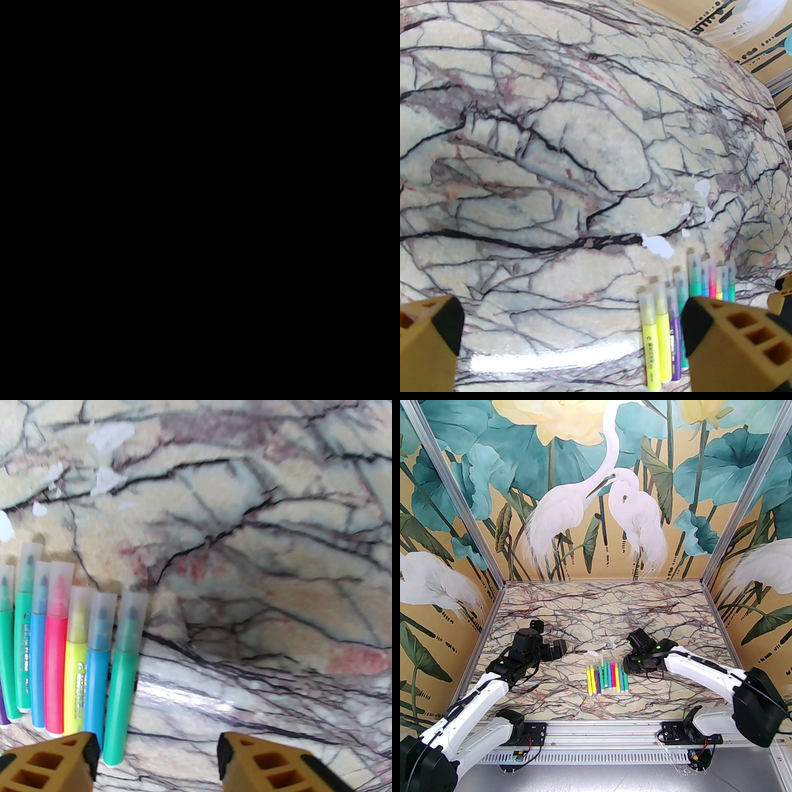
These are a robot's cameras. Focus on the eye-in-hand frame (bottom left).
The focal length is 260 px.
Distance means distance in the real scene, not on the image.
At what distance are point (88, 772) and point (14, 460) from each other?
0.23 m

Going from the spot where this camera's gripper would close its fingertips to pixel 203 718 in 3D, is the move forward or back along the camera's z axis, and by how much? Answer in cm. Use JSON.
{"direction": "forward", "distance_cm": 6.8}

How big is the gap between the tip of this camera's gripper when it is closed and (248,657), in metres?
0.08

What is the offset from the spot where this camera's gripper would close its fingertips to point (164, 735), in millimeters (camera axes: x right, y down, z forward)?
(-9, 48, 70)

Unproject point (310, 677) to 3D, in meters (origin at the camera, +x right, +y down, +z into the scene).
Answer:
(0.078, 0.053, 0.152)

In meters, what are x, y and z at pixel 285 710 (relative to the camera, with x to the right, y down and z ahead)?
(0.064, 0.076, 0.154)

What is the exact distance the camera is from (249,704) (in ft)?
0.51

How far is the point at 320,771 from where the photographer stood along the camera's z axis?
0.184 feet

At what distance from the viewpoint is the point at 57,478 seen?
0.495 ft

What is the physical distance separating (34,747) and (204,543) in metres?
0.13

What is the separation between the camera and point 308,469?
0.470ft

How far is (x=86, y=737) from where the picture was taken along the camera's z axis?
2.86 inches

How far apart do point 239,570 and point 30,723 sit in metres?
0.21

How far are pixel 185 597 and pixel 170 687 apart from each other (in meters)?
0.06

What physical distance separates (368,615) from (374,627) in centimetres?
1.2

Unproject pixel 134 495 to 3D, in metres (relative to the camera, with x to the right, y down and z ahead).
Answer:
(-0.037, -0.064, 0.150)

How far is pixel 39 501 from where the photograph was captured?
0.15 m

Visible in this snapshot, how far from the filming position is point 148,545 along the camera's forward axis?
0.15 metres

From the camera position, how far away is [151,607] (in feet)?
0.51

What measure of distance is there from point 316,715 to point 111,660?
14.9cm

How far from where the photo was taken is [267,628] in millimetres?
152

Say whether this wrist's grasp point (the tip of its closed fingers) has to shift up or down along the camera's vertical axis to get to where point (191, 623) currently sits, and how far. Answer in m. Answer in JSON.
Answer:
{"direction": "up", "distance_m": 0.033}
